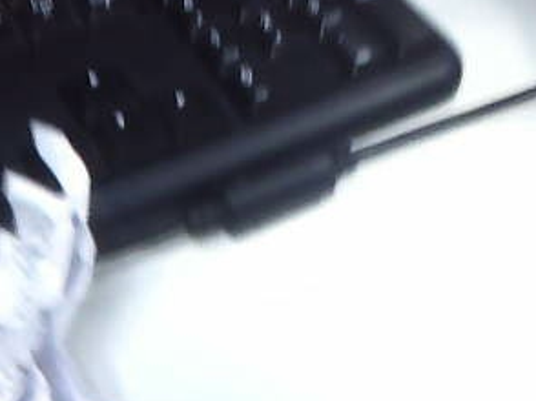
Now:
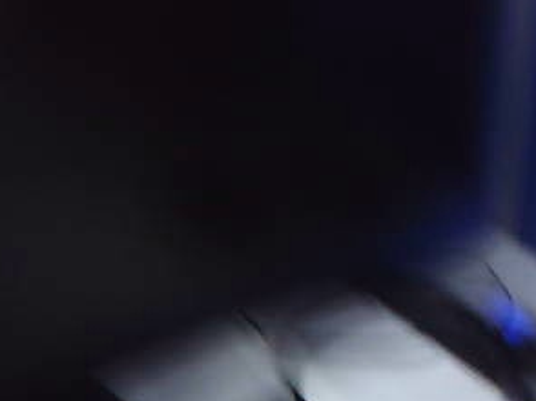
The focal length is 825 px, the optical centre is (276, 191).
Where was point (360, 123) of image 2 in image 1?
out of view
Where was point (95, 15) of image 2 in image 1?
out of view
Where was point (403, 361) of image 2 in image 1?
out of view
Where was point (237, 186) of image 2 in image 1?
out of view
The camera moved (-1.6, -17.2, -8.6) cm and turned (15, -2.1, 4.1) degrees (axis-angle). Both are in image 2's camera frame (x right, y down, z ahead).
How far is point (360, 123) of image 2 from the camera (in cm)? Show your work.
In image 1: out of view, so can't triangulate
Depth ≈ 37.1 cm
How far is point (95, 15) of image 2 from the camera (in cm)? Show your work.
In image 1: out of view, so can't triangulate
Depth ≈ 27.5 cm
